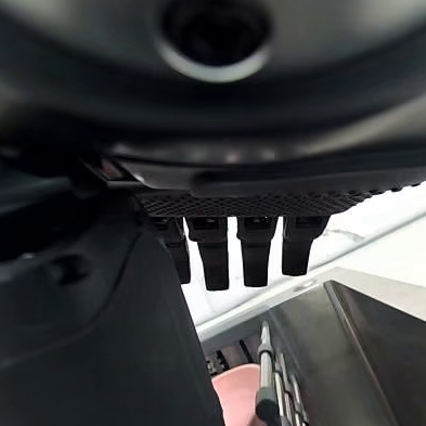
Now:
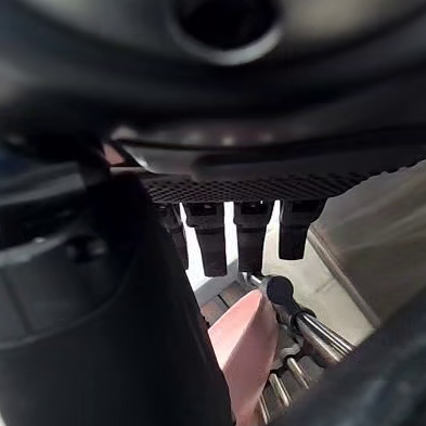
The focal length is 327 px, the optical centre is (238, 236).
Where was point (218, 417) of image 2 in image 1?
on the gripper
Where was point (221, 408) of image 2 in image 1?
on the gripper
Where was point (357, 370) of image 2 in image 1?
on the gripper
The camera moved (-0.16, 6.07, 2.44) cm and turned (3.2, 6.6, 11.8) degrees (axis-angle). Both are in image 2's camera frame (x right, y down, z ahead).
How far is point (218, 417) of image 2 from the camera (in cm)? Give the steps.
Same point in image 1: it moves with the camera, so can't triangulate
Depth by eye ≈ 7.6 cm
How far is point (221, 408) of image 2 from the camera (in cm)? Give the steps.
Same point in image 1: it moves with the camera, so can't triangulate
Depth by eye ≈ 7.9 cm
